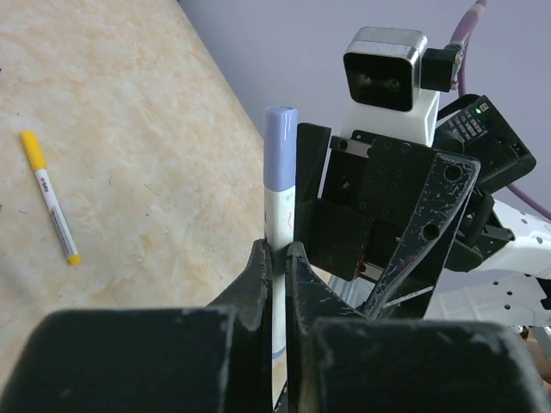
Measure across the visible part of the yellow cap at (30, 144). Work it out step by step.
Real size ≈ 4.2 cm
Endpoints: (25, 130), (40, 168)
Size in pixels = sqrt((40 - 25)^2 + (168 - 130)^2) = 41 px
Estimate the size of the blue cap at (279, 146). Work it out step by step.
Real size ≈ 3.1 cm
Endpoints: (278, 191), (281, 107)
Size in pixels = sqrt((281 - 278)^2 + (191 - 107)^2) = 84 px
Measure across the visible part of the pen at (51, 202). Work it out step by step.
Real size ≈ 14.3 cm
Endpoints: (26, 130), (74, 264)
Size in pixels = sqrt((74 - 26)^2 + (264 - 130)^2) = 142 px
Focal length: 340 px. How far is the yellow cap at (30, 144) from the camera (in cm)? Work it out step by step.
Depth = focal length * real size / size in pixels = 340 * 4.2 / 41 = 34.8 cm
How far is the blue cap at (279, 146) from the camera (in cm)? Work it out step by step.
Depth = focal length * real size / size in pixels = 340 * 3.1 / 84 = 12.5 cm
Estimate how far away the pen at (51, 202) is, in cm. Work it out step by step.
Depth = focal length * real size / size in pixels = 340 * 14.3 / 142 = 34.2 cm
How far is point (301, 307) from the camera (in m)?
0.079
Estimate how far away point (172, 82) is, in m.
0.583
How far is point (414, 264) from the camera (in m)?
0.169
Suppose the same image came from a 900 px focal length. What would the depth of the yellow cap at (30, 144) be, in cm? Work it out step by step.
Depth = focal length * real size / size in pixels = 900 * 4.2 / 41 = 92.2 cm
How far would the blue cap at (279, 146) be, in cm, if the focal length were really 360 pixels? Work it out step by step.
Depth = focal length * real size / size in pixels = 360 * 3.1 / 84 = 13.3 cm
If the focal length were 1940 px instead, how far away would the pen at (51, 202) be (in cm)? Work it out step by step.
Depth = focal length * real size / size in pixels = 1940 * 14.3 / 142 = 195.4 cm
